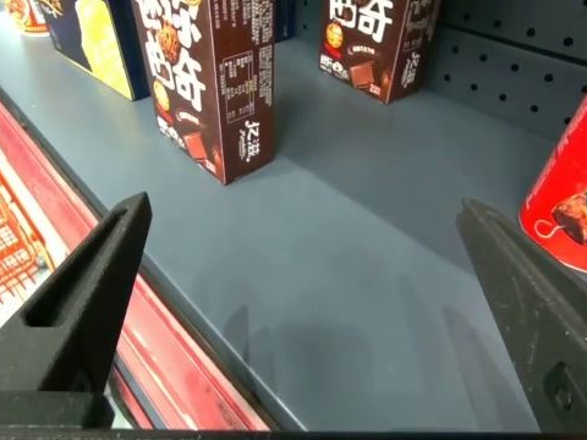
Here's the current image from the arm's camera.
the surface at <245, 177> to the surface at <95, 58> straight line ... 27 cm
depth of the surface at <245, 177> ... 34 cm
camera-to-surface at <204, 94> distance ... 29 cm
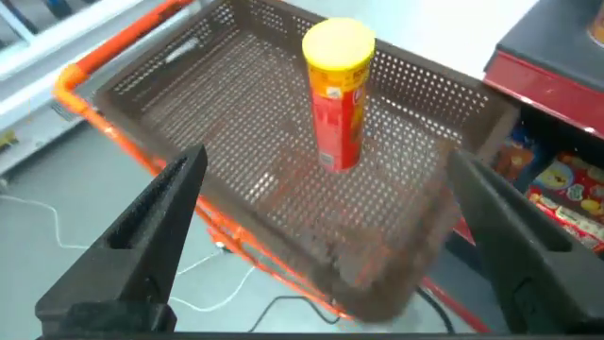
the surface at <412, 285> to the surface at <528, 39> straight line ... 34 cm
depth of the surface at <528, 39> ... 38 cm
camera-to-surface at <524, 66> distance ... 37 cm
